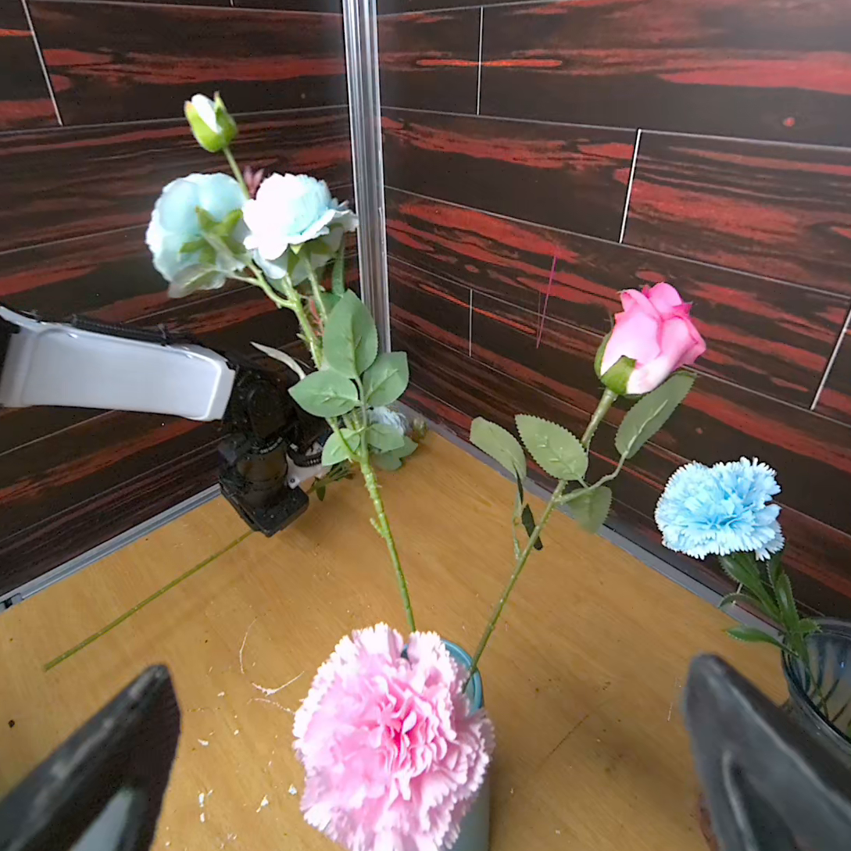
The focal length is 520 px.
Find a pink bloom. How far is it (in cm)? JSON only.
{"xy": [393, 746], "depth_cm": 19.2}
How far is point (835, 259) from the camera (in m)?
0.467
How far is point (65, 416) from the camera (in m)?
0.703
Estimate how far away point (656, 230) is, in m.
0.572
